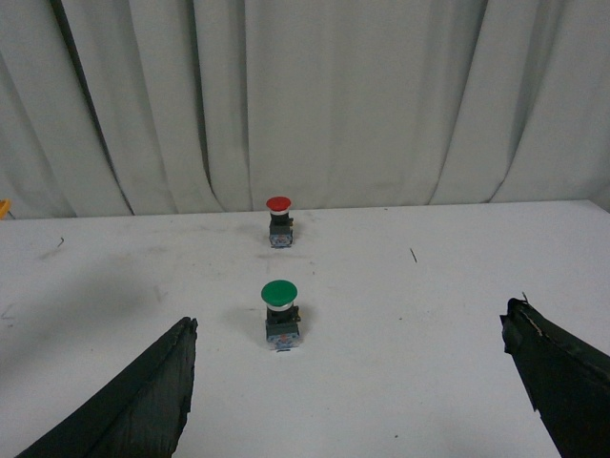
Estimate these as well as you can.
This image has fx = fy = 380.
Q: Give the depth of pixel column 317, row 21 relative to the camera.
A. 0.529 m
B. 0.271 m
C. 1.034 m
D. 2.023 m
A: A. 0.529 m
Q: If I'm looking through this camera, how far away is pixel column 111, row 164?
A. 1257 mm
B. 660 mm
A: B. 660 mm
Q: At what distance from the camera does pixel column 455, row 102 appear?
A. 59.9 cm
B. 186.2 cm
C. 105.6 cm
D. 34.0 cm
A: A. 59.9 cm
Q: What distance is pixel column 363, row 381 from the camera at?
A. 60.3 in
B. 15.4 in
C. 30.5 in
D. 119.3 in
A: B. 15.4 in
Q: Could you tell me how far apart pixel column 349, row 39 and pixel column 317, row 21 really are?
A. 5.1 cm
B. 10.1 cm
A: A. 5.1 cm
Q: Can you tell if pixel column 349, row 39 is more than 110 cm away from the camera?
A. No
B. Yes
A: A. No
